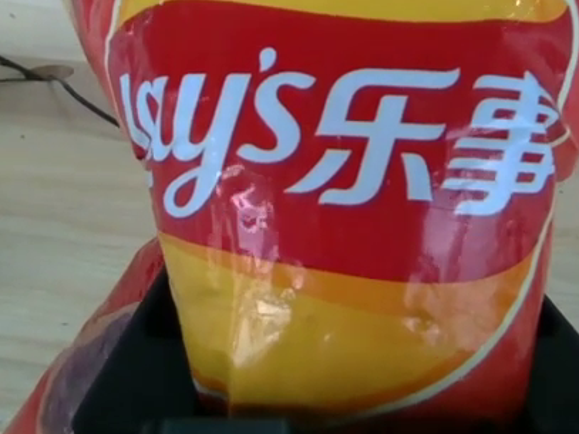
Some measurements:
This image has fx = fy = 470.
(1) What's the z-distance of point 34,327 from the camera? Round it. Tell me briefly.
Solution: Maybe 8 in.
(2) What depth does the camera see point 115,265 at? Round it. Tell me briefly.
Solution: Around 9 in.
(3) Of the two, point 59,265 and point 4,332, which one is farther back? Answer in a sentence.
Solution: My answer is point 59,265.
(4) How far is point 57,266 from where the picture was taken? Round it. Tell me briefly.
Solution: About 9 in from the camera.
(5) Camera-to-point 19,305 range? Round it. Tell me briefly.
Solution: Approximately 9 in.
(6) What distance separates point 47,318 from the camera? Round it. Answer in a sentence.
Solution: It's 8 in away.
